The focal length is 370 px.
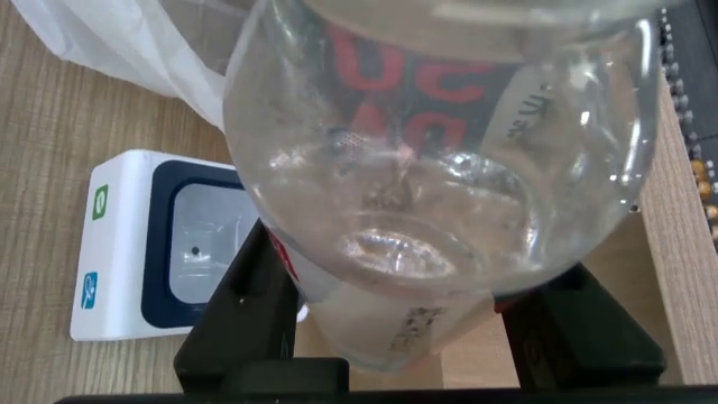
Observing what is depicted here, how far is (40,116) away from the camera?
0.223 m

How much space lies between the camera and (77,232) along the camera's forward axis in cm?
23.1

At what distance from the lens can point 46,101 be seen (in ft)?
0.742

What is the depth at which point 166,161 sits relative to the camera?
0.232m

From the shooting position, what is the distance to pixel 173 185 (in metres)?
0.232
